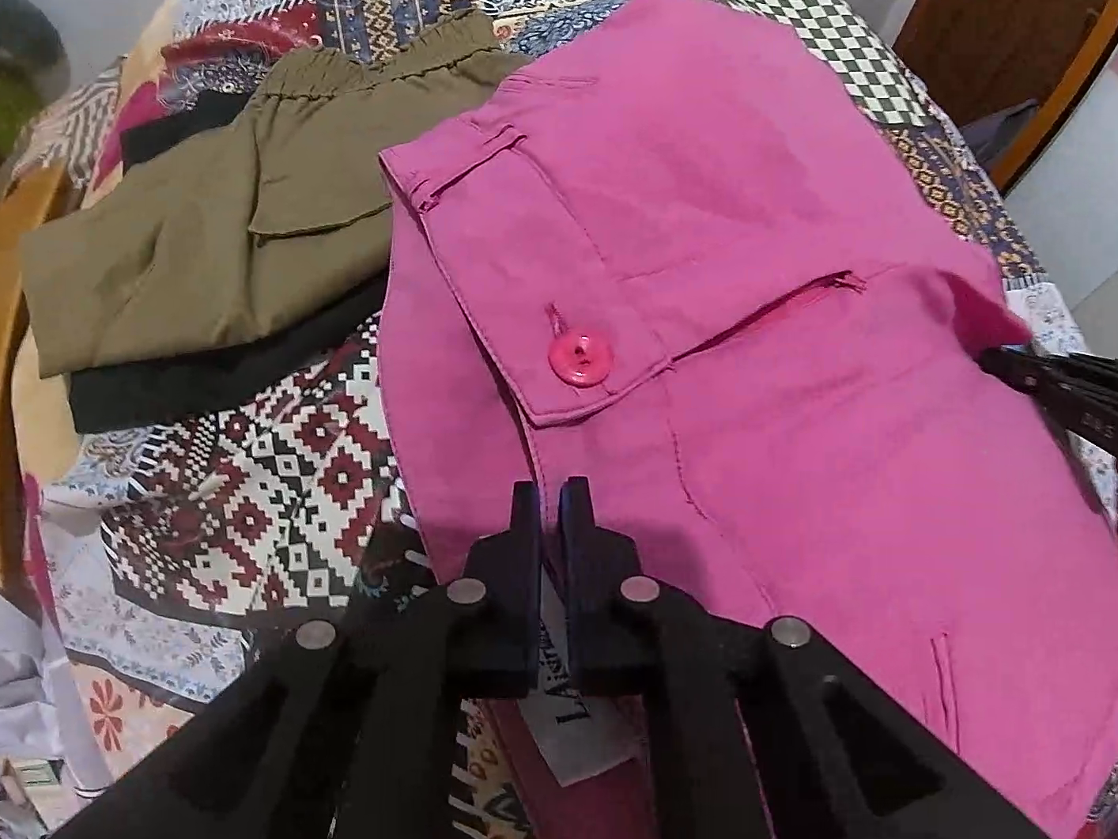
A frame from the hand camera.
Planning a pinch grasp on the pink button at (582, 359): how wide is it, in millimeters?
Approximately 17 millimeters.
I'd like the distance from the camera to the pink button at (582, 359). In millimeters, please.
128 millimeters.
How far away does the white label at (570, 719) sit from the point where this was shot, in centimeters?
About 8.8 centimeters from the camera.
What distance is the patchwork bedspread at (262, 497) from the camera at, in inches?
I'd say 7.0 inches.
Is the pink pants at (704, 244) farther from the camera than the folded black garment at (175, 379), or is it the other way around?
It would be the folded black garment.
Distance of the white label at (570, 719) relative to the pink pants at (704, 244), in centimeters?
Somewhere around 14.2 centimeters.
